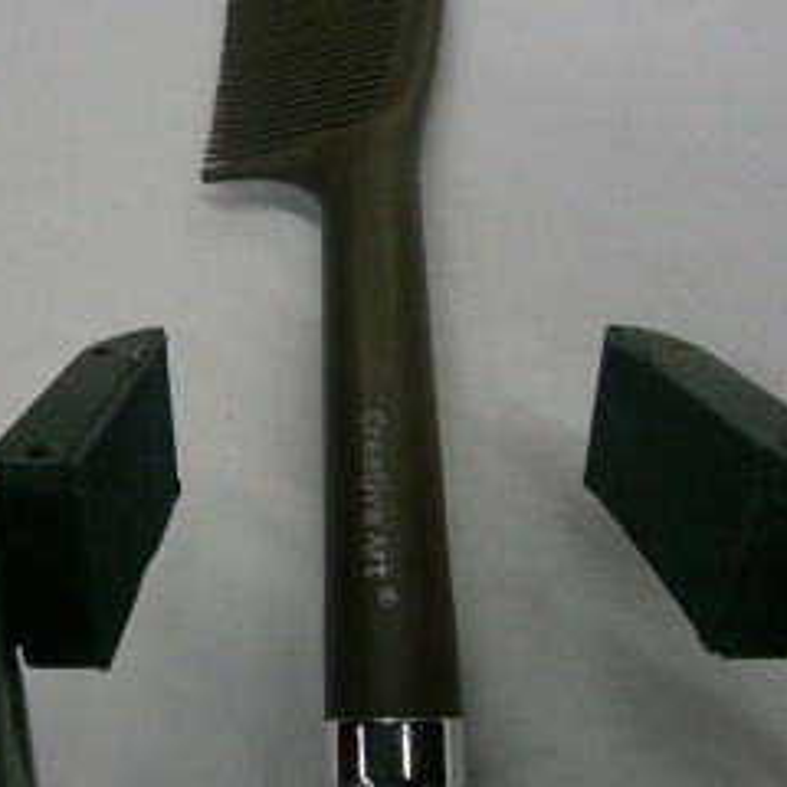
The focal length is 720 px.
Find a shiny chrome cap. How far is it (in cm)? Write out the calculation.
Pixel: (388, 752)
Endpoints: (329, 752), (460, 752)
Size in pixels = 460 - 329 = 131 px
Real size ≈ 1.7 cm
Depth = focal length × real size / size in pixels = 720 × 1.7 / 131 = 9.3 cm
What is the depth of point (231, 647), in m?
0.116
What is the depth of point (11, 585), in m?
0.071
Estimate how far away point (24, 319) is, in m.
0.151
